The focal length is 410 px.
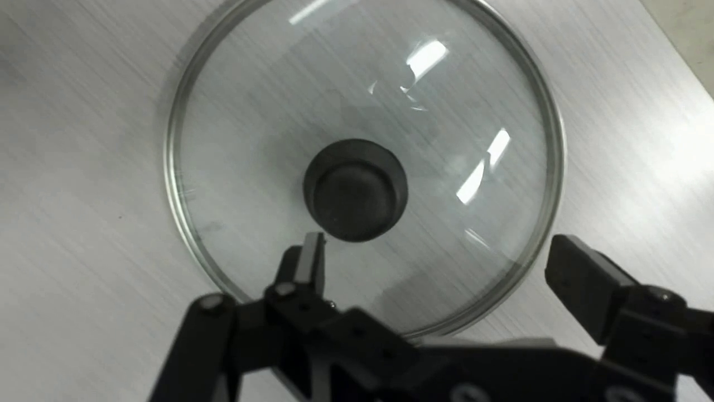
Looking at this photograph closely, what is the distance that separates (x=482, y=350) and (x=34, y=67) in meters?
0.310

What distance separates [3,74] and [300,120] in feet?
0.634

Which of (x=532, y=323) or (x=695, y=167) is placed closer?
(x=695, y=167)

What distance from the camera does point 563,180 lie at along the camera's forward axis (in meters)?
0.257

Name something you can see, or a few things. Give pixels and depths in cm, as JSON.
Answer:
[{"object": "knob", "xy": [356, 192], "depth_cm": 21.9}]

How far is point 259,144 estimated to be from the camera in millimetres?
263

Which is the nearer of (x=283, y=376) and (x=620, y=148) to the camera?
(x=283, y=376)

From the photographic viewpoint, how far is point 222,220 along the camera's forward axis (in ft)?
0.923

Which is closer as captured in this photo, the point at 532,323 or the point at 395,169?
the point at 395,169

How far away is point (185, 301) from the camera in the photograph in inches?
11.92

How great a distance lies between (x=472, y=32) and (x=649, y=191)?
14.9 cm

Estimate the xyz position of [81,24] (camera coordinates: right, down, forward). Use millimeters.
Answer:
(-169, -109, 250)

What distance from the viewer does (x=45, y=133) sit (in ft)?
0.893

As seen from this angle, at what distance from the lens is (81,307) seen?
1.019ft

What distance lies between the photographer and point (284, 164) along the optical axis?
266 millimetres

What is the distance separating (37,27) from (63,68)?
0.027 metres

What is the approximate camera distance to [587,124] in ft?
0.809

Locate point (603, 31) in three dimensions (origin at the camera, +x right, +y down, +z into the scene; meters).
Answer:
(0.138, -0.097, 0.231)
